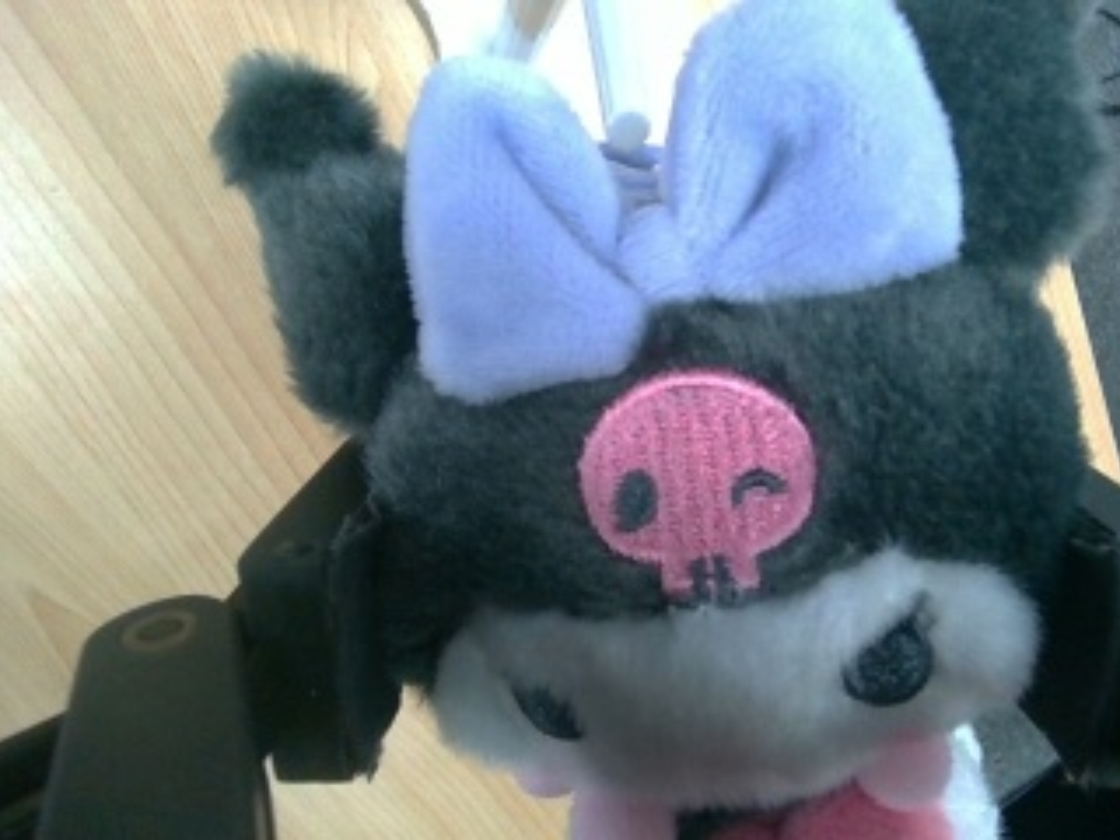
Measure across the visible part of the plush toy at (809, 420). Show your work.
Real span ≈ 6.9 cm
Edge pixels: (334, 420), (1076, 420)
Span in pixels = 1076 − 334 = 742 px
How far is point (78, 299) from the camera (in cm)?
29.8
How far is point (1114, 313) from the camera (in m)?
1.160
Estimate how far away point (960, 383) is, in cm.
6.4
